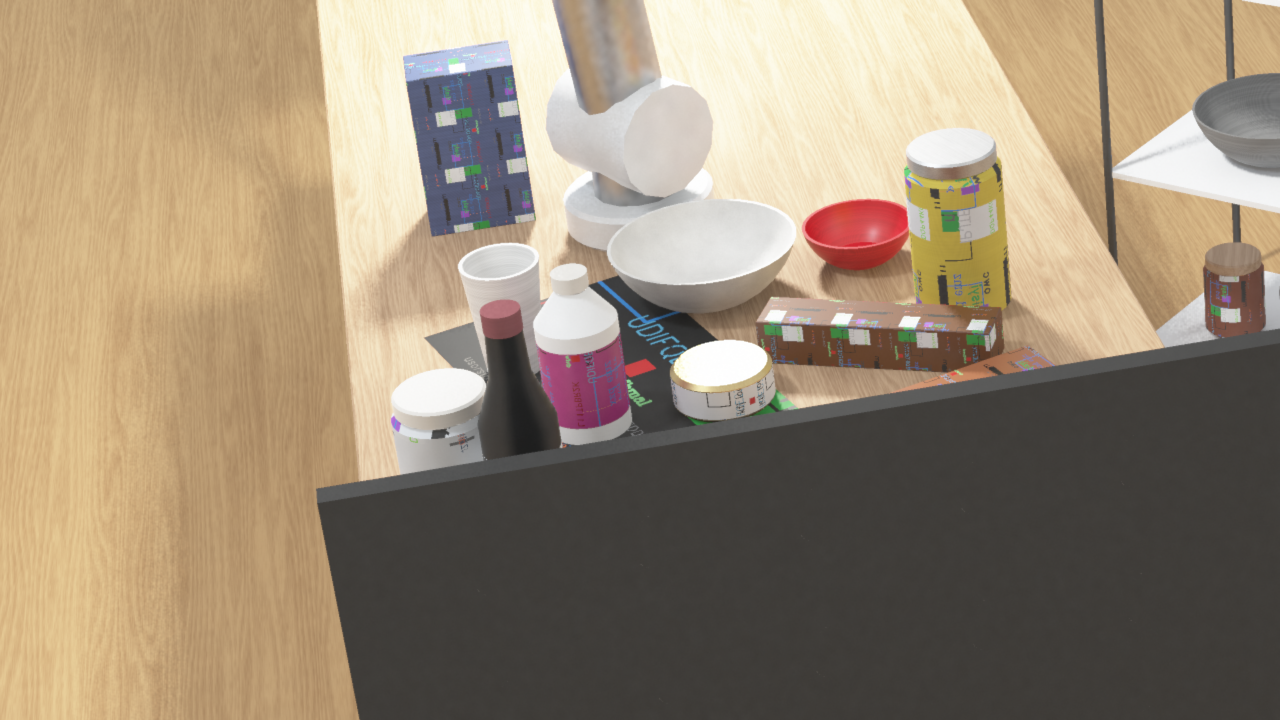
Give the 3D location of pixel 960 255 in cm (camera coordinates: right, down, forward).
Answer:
(26.9, -8.8, 270.7)

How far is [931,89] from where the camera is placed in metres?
3.186

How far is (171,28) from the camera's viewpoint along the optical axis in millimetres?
5511

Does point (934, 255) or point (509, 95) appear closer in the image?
point (934, 255)

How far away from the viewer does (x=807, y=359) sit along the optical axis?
8.894ft

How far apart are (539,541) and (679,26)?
131.3 cm

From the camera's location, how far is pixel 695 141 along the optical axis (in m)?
2.935

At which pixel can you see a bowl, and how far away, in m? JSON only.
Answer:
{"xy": [703, 253], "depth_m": 2.896}

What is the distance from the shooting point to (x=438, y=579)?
2194mm

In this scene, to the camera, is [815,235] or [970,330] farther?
[815,235]

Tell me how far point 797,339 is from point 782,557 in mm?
510

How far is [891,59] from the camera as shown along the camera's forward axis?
3.264 meters

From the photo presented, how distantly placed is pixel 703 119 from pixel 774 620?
2.623ft

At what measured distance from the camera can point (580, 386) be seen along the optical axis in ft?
8.576

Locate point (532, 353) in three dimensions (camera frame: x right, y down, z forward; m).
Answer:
(-0.091, -0.006, 2.748)

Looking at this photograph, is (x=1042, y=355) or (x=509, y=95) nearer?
(x=1042, y=355)

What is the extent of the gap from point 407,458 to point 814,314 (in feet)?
1.412

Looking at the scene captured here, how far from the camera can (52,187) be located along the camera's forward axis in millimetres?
4976
